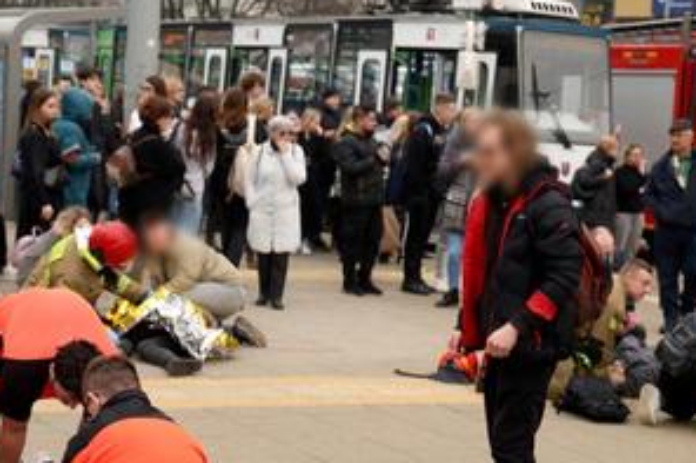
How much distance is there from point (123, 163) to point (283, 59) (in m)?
11.4

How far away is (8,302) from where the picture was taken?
656 centimetres

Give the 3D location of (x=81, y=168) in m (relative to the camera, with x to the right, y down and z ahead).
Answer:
(-2.31, -0.55, 14.80)

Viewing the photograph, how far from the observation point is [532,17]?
2065 centimetres

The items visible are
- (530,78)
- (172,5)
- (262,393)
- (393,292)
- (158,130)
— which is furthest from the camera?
(172,5)

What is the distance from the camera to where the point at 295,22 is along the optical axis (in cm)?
2417

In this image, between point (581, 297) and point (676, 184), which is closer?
point (581, 297)

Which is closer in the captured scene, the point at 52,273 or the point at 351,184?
the point at 52,273

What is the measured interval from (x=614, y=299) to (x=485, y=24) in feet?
31.7

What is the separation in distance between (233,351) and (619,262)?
530cm

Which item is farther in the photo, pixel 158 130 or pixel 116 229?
pixel 158 130

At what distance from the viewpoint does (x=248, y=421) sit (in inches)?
380

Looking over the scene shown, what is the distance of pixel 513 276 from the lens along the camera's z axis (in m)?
6.93

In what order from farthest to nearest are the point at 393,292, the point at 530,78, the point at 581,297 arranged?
the point at 530,78, the point at 393,292, the point at 581,297

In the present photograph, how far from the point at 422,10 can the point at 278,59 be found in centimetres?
309

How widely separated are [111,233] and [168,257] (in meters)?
3.61

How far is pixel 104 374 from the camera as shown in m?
5.49

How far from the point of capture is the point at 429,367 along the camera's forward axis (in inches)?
479

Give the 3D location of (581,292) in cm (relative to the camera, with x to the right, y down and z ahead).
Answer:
(96, 25, 697)

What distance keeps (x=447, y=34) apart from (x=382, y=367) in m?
9.11

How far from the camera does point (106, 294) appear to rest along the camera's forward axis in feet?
37.6

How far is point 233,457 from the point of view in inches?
343

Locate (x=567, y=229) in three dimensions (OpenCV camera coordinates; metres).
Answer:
(0.89, -0.01, 6.88)
